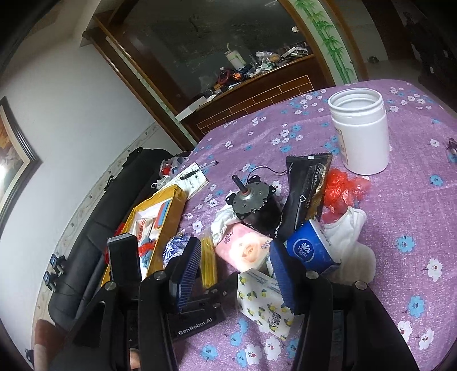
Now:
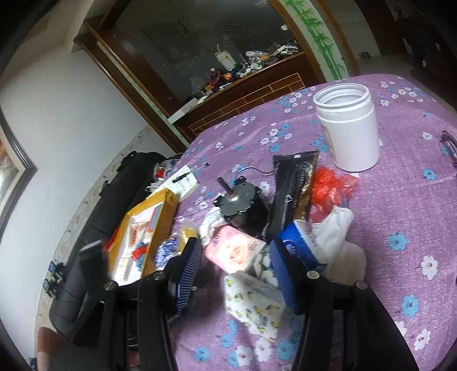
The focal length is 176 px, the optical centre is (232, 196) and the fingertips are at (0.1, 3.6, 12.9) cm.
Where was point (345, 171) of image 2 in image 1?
[355, 174]
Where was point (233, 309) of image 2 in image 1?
[244, 307]
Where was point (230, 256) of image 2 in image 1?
[242, 254]
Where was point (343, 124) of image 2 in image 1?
[356, 128]
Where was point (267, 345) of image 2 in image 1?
[277, 344]
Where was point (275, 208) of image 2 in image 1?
[289, 207]
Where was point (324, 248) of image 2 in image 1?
[337, 248]
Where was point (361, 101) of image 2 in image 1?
[374, 106]
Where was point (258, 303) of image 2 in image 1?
[271, 301]
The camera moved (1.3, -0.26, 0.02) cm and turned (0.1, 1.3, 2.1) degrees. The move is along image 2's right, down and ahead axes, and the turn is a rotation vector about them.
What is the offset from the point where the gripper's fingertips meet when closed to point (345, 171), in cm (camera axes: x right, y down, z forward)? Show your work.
Same point in image 1: (355, 174)
Lens distortion: too large to triangulate
Depth ≈ 22.1 cm
Right of the camera ≈ 16.7 cm
Down from the camera ≈ -3.7 cm
From the fingertips = (right, down, depth) - fingertips = (16.7, -3.7, 22.1) - (0.1, 3.6, 12.9) = (16.6, -7.3, 9.2) cm
Would the fingertips close on that exact spot? no
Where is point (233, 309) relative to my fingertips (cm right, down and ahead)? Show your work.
Same point in image 1: (244, 307)
Lens distortion: too large to triangulate
Depth ≈ 16.0 cm
Right of the camera ≈ 0.0 cm
Down from the camera ≈ 12.1 cm
From the fingertips = (right, down, depth) - fingertips = (0.0, 12.1, 16.0) - (0.1, 3.6, 12.9) = (-0.1, 8.5, 3.1) cm
Would the fingertips close on that exact spot? no
